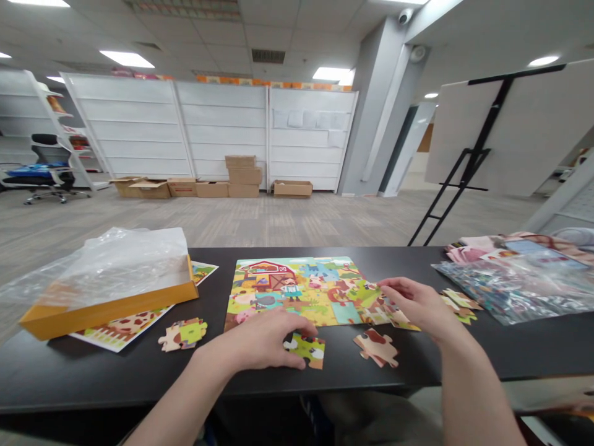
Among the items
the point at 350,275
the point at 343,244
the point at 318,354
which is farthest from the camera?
the point at 343,244

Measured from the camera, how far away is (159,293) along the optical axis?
0.330 m

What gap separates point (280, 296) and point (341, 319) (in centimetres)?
12.5

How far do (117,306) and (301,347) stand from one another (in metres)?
0.331

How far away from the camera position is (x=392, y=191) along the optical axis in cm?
341.6

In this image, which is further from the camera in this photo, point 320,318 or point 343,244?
point 343,244

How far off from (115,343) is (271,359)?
249 millimetres

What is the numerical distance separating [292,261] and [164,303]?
29.9 cm

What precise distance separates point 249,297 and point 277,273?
100 mm

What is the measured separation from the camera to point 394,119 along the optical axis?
2.603m

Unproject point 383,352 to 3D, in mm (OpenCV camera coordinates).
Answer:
(130, 262, 296)

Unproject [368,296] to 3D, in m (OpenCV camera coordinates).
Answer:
(0.126, 0.174, 0.346)

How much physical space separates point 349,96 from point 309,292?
3.117 m

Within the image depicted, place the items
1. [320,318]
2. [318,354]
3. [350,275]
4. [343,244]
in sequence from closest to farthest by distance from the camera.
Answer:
1. [318,354]
2. [320,318]
3. [350,275]
4. [343,244]

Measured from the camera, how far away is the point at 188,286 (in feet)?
1.130

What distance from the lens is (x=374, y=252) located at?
5.434 feet

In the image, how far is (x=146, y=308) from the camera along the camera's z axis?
329 millimetres

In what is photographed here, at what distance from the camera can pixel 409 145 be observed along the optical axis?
2.965 m

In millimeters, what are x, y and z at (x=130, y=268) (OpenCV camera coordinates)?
(-318, 114, 341)

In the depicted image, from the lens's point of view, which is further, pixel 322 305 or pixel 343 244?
pixel 343 244

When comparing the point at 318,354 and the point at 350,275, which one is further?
the point at 350,275

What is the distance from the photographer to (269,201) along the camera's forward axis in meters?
2.731

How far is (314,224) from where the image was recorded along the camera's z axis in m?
2.060
